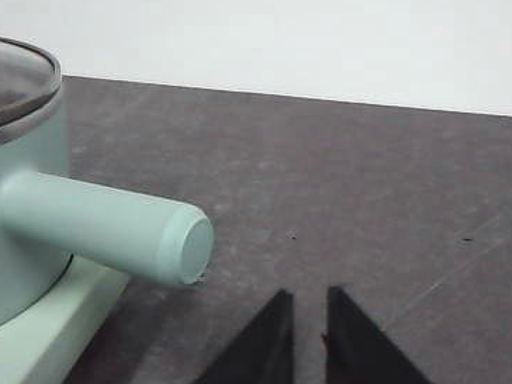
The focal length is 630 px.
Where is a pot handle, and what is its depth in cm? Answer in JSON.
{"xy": [148, 237], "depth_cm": 22.7}
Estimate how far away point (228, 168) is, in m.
0.558
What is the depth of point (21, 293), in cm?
27.5
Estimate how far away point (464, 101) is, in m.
0.735
